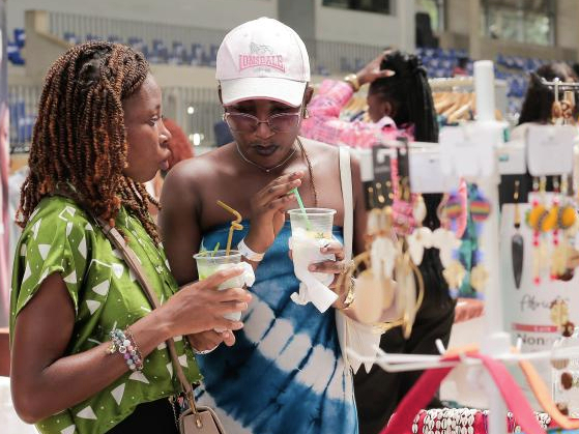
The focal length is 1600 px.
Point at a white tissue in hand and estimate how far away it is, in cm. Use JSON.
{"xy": [310, 279], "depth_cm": 274.1}
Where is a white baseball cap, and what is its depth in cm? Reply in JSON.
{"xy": [263, 63], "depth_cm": 277.9}
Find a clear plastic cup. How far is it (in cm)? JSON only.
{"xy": [311, 238], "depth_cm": 269.3}
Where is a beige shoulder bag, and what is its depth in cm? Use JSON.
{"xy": [197, 416], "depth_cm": 268.4}
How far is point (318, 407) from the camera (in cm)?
291.1
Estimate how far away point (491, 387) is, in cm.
219.8
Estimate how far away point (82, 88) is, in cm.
261.1
